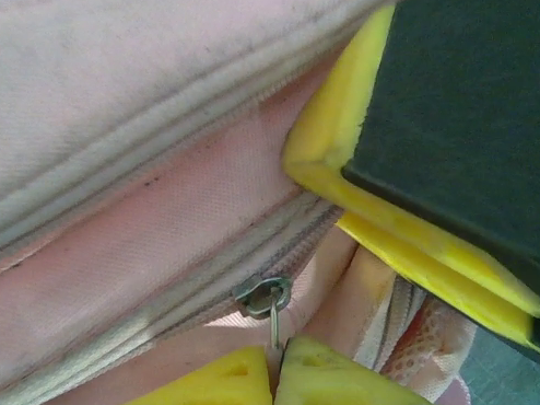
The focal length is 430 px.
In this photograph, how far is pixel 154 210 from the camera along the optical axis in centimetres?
7.8

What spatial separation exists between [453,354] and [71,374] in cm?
9.3

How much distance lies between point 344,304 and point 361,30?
6.7cm

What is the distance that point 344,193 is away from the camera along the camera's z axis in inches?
2.86

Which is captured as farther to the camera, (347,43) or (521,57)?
(347,43)

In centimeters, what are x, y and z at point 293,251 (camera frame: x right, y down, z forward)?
(0.5, 1.0, 9.3)

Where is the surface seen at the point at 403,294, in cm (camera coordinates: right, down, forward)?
(3.5, 2.4, 11.2)

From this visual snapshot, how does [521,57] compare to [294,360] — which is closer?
[521,57]

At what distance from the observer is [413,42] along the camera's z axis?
7.0 cm

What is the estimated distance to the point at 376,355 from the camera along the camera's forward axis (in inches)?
4.41

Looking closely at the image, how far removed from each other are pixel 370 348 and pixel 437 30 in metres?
0.08

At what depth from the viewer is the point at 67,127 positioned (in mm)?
65

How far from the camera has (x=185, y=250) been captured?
8.0cm

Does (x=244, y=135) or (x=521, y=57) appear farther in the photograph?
(x=244, y=135)

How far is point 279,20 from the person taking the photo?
7.6 centimetres

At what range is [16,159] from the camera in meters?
0.06

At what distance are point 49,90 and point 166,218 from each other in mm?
28

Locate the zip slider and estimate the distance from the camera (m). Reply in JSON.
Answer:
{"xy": [262, 296], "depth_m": 0.095}
